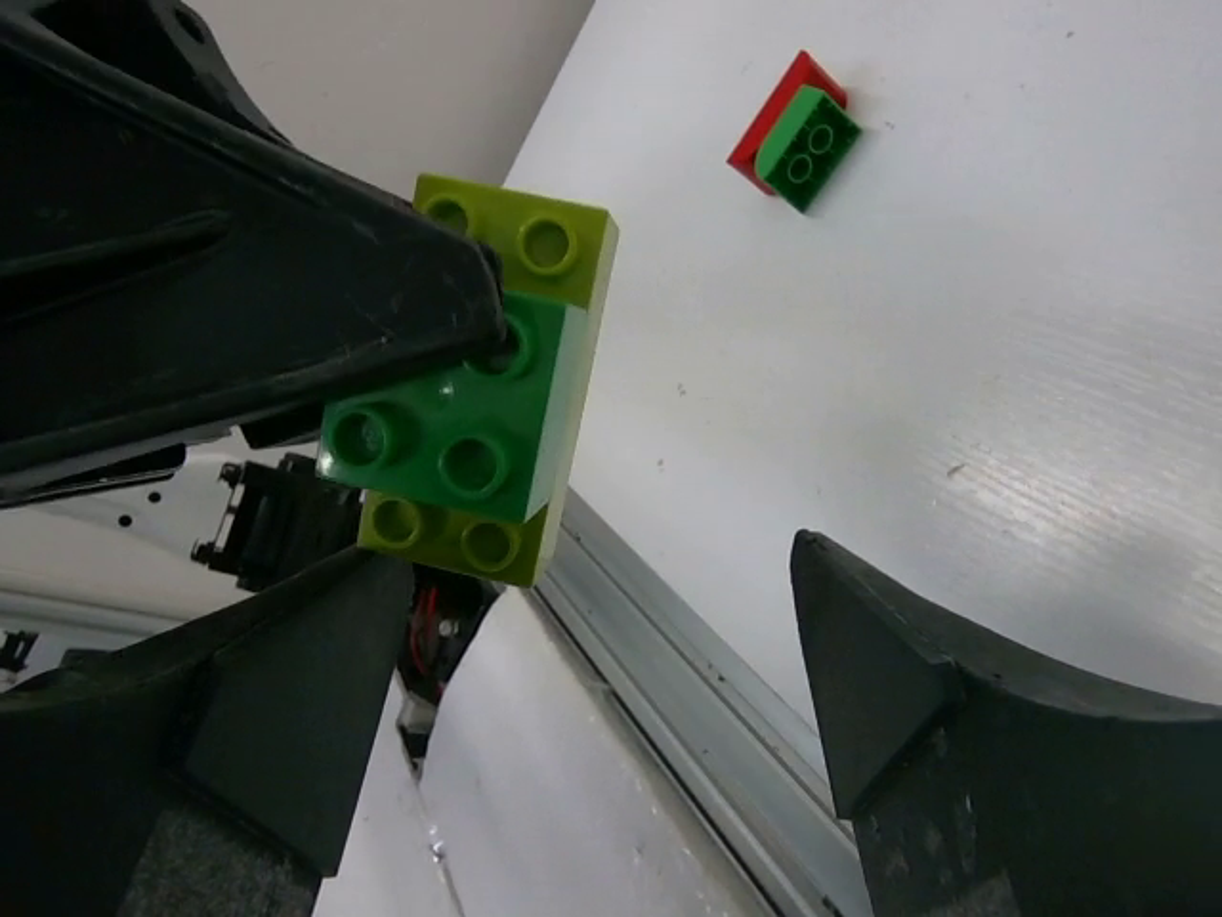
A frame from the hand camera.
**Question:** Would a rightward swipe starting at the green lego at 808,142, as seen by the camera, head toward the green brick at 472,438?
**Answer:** No

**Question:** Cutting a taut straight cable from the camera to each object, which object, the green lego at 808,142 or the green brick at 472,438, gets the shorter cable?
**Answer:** The green brick

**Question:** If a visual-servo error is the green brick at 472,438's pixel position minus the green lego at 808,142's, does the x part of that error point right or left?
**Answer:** Left

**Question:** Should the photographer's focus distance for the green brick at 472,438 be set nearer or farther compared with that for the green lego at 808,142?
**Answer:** Nearer

